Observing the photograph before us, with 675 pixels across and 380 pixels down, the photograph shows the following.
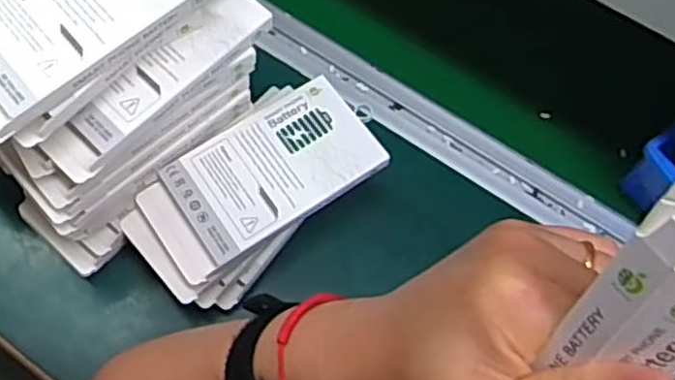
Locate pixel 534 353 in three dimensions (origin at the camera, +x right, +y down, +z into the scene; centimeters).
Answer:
(5.8, 4.9, 22.3)

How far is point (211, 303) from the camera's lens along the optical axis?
0.47 m

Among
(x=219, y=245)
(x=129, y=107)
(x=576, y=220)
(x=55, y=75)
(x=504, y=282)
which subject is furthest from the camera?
(x=576, y=220)

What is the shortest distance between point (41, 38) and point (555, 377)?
0.29 metres

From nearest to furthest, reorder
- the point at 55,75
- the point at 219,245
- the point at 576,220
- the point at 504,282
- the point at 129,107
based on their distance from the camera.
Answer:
the point at 504,282
the point at 55,75
the point at 129,107
the point at 219,245
the point at 576,220

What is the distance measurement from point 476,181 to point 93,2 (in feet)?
1.04

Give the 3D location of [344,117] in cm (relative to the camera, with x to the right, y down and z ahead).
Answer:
(0.3, -4.8, 48.2)

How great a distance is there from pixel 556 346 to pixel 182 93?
0.865 ft

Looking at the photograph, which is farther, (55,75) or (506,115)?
(506,115)

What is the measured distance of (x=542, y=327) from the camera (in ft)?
0.72

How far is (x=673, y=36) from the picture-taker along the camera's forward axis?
407 mm

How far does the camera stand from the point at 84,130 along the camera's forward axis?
38.9 centimetres

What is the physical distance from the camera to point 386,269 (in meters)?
0.52

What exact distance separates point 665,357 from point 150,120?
29.1 centimetres

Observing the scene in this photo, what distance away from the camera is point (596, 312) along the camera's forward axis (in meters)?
0.20

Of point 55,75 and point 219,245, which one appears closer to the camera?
point 55,75

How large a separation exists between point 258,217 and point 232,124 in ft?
0.25

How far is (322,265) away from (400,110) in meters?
0.15

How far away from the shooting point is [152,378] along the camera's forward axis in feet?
1.16

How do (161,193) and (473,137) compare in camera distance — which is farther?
(473,137)

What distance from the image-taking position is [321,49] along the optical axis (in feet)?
1.94

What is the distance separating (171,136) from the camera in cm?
44.2

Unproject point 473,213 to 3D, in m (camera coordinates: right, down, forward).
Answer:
(0.101, 0.018, 0.556)
